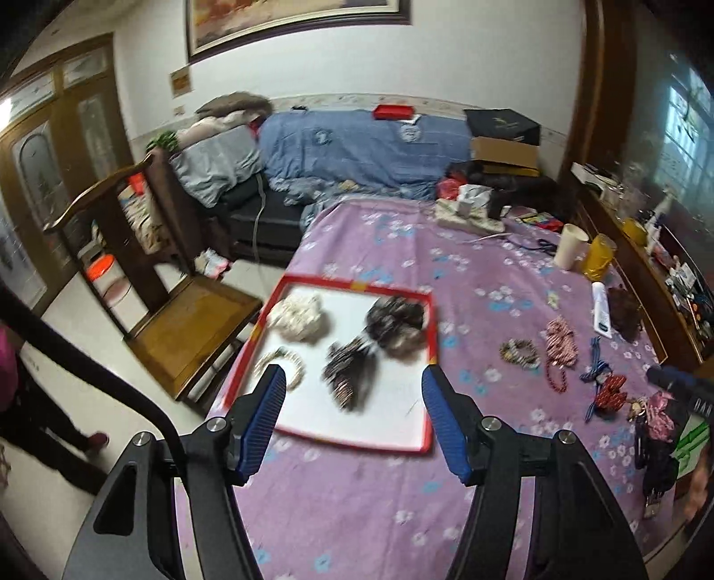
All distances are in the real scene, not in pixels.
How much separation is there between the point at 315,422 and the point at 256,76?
2.368 metres

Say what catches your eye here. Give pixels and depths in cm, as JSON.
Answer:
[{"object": "purple-clothed counter", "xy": [481, 286], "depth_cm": 51.6}]

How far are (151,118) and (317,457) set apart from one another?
346.9cm

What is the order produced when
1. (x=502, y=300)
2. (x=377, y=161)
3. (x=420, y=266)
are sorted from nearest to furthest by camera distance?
(x=502, y=300), (x=420, y=266), (x=377, y=161)

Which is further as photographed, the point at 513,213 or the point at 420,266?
the point at 513,213

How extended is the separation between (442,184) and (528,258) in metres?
0.896

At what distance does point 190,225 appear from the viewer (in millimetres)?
1521

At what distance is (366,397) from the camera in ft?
1.174

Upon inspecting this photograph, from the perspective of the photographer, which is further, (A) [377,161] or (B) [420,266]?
(A) [377,161]

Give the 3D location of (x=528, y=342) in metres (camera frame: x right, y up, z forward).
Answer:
(0.304, -0.077, 0.409)

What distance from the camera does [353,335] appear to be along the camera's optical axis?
427mm

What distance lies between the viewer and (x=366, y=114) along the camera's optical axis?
1484 mm

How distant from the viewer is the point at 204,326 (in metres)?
0.790

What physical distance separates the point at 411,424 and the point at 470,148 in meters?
1.604

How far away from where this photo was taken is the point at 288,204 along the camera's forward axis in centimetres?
146.0

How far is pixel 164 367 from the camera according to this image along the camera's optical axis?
67.5 centimetres

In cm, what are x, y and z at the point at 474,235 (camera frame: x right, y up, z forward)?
(30.3, 16.1, 63.9)

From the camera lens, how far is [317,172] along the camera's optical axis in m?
1.660
